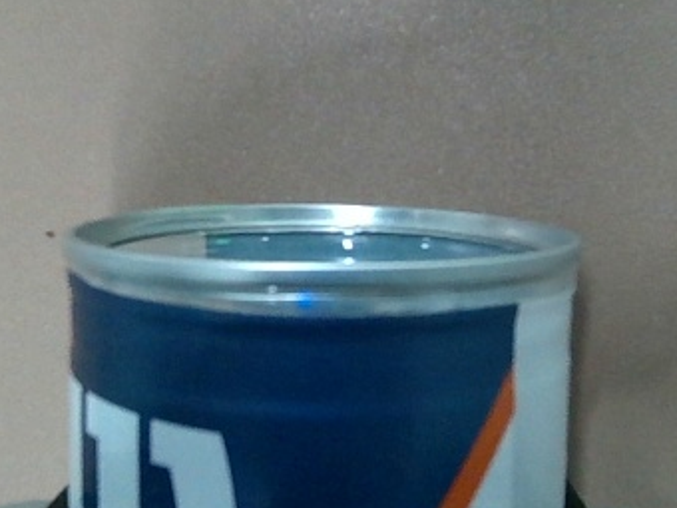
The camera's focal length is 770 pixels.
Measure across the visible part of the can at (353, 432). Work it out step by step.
True size: about 7.0 cm
Edge pixels: (70, 432), (566, 432)
Size in pixels = 566 - 70 = 496 px
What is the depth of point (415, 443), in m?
0.09
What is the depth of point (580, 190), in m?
0.15
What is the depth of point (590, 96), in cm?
14.7
